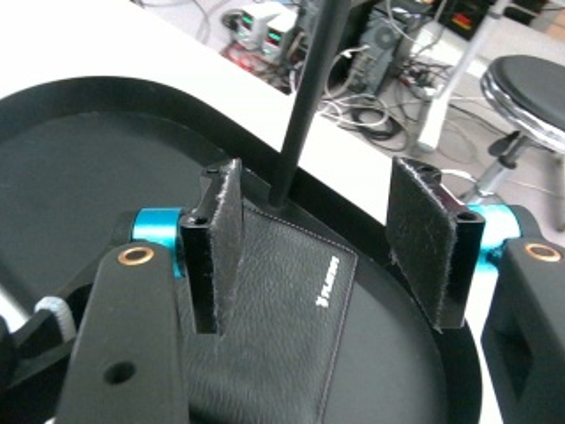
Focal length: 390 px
Operator: Need the farther of the spot at pixel [117, 136] and the spot at pixel [203, 343] from the camera.
Robot: spot at pixel [117, 136]
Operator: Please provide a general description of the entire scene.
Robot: A two-jawed gripper is positioned above a black tray on a white surface, with a dark, leather-like item lying in the tray. Beyond the table, electronic equipment and tangled cables are visible on the floor, and a round stool stands to the right.
Operator: how far is the wallet near [283, 299] from the thin black post near [309, 98] in real life
(Unit: centimetres)
Robot: 10.1
Operator: Can you tell how far the wallet near [283, 299] is from the camera, in centimetres?
Robot: 19.4
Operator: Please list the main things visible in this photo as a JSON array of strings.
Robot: ["black tray", "black wallet", "black pole", "gripper jaws", "white table", "round stool", "cables", "electronic equipment"]
Operator: Between the spot at pixel [168, 269] and the thin black post near [309, 98], which is further from where the shot was taken?
Robot: thin black post near [309, 98]
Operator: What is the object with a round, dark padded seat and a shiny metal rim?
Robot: A stool.
